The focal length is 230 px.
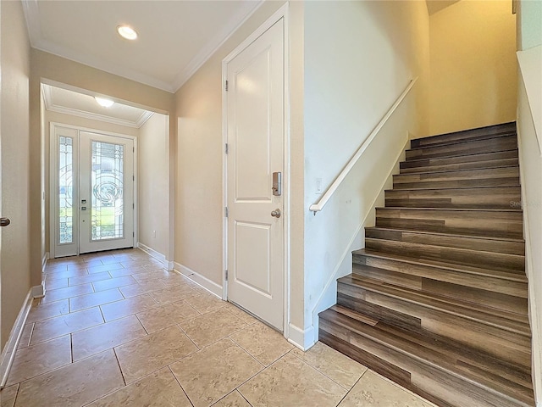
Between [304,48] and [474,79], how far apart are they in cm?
386

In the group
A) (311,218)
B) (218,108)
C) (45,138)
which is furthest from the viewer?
(45,138)

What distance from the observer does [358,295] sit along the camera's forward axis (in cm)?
175

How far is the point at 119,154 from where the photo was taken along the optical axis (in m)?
4.90

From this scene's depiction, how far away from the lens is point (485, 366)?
118cm

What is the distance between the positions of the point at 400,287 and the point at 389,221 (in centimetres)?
79

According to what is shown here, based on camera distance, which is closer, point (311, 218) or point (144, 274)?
point (311, 218)

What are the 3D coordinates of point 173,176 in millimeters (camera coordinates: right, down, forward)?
(-1430, -390, 3420)

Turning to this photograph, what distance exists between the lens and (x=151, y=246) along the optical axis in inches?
174

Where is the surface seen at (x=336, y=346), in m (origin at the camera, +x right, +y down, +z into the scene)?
(0.45, 0.98, 1.60)

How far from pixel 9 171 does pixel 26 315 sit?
1.30 metres

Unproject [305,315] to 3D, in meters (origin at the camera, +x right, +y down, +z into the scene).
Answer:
(0.24, 0.78, 1.63)

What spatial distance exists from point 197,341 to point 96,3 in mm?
2947

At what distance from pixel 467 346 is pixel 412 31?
4.00 metres

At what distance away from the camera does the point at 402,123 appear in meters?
3.01

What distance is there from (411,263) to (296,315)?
929 mm

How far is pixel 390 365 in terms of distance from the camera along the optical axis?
134 centimetres

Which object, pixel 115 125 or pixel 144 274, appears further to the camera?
pixel 115 125

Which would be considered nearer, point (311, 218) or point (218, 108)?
point (311, 218)

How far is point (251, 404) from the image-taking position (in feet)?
3.90

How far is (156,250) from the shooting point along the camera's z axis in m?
4.19

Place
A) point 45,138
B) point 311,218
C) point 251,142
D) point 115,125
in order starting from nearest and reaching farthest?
1. point 311,218
2. point 251,142
3. point 45,138
4. point 115,125

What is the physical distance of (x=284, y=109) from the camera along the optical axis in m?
1.74
